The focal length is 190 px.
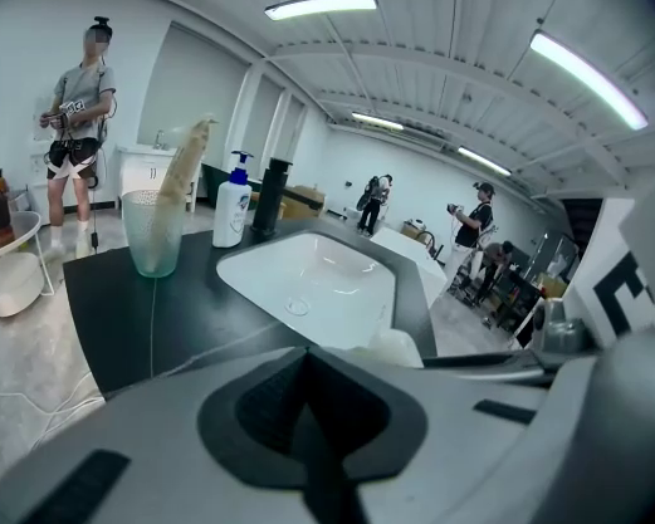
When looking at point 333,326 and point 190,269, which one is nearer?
point 190,269

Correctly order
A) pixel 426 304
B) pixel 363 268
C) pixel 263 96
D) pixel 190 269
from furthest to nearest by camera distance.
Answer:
pixel 263 96
pixel 363 268
pixel 426 304
pixel 190 269

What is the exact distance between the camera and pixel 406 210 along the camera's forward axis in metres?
4.67

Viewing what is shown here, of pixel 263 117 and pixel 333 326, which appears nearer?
pixel 333 326

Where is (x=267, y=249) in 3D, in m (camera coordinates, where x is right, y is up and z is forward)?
(-0.129, 0.027, 0.392)

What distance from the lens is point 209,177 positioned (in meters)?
2.19

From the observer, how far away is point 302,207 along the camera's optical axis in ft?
10.19

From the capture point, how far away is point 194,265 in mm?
231

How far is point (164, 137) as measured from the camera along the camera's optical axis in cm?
164.4

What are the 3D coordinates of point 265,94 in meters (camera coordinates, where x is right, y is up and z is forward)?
(-1.066, 3.126, 2.702)

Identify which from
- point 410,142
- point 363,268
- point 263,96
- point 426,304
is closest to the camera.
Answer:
point 426,304

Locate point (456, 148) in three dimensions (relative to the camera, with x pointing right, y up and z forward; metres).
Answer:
(3.085, 2.588, 3.648)

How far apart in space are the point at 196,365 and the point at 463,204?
551.1 cm

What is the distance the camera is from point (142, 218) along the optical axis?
0.14 m

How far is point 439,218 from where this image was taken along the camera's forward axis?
442.1 cm

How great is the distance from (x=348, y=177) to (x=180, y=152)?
536.2 centimetres

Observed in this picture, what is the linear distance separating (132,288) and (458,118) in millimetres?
4362

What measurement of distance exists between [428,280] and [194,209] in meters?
2.86

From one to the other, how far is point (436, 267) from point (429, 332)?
1.75m

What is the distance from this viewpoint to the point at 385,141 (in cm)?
440.9

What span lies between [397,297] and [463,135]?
4127mm

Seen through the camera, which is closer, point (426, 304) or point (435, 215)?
point (426, 304)

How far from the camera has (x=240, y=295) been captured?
0.725ft
